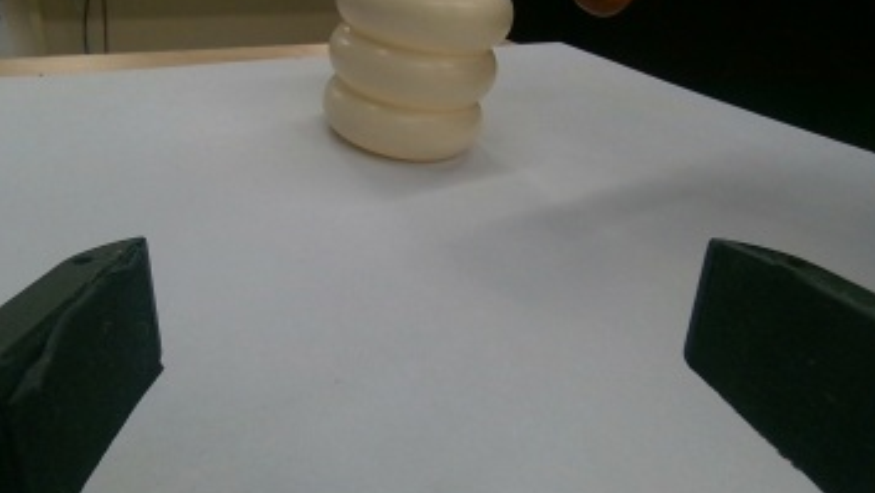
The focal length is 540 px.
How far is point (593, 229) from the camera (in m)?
0.295
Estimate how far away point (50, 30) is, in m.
1.334
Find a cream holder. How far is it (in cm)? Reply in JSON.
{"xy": [427, 16], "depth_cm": 27.9}
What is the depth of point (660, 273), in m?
0.267
